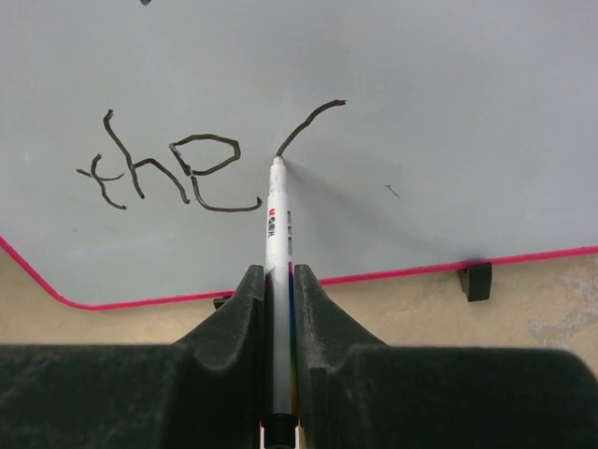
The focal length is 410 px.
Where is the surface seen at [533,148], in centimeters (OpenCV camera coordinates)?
(10.7, -3.5, 18.8)

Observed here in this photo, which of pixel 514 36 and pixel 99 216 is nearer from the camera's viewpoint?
pixel 514 36

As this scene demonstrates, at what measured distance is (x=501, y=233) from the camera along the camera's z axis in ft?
0.742

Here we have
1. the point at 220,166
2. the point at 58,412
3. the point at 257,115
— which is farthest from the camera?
the point at 220,166

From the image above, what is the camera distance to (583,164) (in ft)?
0.631

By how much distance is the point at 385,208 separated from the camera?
217 mm

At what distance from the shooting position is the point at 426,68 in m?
0.164

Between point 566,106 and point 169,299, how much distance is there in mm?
250

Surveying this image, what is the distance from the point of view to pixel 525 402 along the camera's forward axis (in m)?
0.031

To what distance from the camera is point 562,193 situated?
20.5 centimetres

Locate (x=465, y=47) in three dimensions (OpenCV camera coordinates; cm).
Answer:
(6.4, -6.8, 15.7)

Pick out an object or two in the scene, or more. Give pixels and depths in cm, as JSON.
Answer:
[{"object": "white marker pen", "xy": [281, 234], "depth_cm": 15.7}, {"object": "lone curved stroke", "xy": [295, 132], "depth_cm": 18.7}, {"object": "whiteboard", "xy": [489, 112], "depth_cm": 17.6}]

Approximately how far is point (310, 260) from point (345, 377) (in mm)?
215

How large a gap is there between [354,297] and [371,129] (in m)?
0.136

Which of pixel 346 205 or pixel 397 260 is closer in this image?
pixel 346 205

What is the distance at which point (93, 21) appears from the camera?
0.510 ft

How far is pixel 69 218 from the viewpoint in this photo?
230 millimetres

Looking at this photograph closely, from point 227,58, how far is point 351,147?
68 millimetres
